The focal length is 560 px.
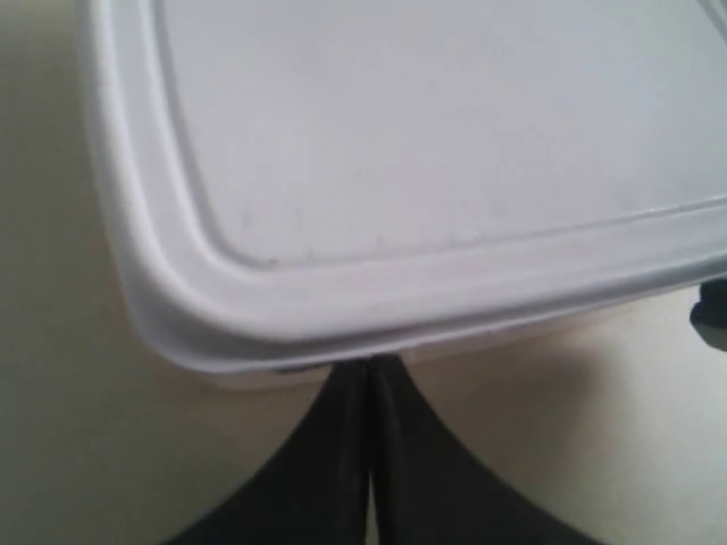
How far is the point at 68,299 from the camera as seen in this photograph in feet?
0.49

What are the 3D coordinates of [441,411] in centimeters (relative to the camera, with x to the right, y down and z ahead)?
(2.3, 4.7, 16.2)

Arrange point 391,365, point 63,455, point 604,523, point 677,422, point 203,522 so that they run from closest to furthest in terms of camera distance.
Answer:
point 203,522
point 391,365
point 63,455
point 604,523
point 677,422

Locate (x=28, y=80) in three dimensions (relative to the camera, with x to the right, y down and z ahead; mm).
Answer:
(-103, -52, 174)

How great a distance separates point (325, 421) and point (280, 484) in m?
0.02

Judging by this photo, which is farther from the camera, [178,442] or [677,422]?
[677,422]

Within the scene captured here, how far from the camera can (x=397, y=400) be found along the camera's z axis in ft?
0.31

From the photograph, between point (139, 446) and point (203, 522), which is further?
point (139, 446)

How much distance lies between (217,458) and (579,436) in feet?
0.35

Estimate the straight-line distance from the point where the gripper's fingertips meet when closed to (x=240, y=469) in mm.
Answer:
45

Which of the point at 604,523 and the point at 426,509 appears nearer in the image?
the point at 426,509

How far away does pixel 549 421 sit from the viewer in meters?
0.17

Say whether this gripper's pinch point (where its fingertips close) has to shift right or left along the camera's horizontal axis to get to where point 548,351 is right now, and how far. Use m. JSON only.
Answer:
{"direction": "right", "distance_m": 0.058}

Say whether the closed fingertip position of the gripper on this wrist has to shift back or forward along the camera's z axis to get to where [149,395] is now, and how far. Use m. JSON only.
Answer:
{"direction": "forward", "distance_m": 0.023}

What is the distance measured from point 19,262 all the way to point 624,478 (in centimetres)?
18.0

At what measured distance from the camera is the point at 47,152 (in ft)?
0.54

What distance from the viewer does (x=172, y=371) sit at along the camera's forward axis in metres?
0.15

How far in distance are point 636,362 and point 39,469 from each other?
17.5 centimetres

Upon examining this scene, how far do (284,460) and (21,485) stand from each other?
0.286 feet

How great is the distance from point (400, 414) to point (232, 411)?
0.07m

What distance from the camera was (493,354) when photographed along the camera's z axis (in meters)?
0.17

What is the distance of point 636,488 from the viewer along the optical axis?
16.6 centimetres

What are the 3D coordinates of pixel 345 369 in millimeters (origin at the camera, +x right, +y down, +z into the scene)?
(-3, 23, 106)

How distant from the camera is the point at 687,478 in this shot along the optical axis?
17.2cm

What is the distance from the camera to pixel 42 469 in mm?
130

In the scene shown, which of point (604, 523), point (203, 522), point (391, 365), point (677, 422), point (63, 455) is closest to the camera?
point (203, 522)

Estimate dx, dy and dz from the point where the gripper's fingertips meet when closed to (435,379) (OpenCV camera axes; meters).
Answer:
(0.020, 0.007, 0.046)
